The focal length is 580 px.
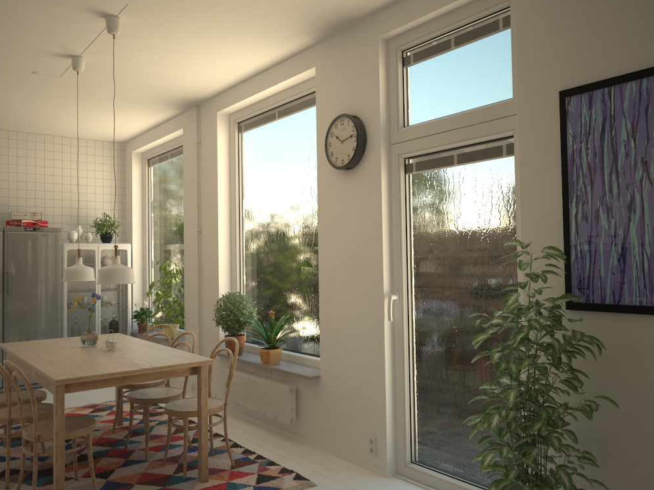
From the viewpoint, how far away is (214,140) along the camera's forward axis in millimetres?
5435

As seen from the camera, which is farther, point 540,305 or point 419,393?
point 419,393

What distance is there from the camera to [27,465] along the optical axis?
385cm

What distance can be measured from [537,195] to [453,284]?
77 centimetres

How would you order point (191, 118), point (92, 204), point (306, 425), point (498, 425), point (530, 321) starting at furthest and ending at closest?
point (92, 204) > point (191, 118) > point (306, 425) > point (498, 425) > point (530, 321)

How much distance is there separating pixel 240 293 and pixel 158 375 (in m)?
2.01

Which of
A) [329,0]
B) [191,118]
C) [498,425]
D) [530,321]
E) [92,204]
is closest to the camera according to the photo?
[530,321]

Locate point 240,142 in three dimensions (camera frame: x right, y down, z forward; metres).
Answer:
(-0.81, -0.96, 5.39)

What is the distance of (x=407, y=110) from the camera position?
360cm

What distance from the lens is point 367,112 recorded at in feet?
12.2

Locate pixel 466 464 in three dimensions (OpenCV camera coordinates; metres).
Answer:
(0.78, 1.23, 3.23)

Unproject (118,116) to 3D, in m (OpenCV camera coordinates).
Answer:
(-2.20, -1.36, 6.09)

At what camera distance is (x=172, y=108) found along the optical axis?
579cm

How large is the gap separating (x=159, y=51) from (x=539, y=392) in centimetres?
346

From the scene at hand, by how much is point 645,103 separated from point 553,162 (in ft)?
1.51

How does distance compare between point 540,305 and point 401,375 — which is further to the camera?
point 401,375

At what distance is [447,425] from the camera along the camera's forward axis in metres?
3.34

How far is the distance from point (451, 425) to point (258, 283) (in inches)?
92.1

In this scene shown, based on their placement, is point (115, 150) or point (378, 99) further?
point (115, 150)

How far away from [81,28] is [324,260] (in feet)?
7.34

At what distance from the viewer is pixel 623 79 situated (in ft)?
7.92

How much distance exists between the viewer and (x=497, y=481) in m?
2.32

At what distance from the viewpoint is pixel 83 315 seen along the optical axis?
663 centimetres
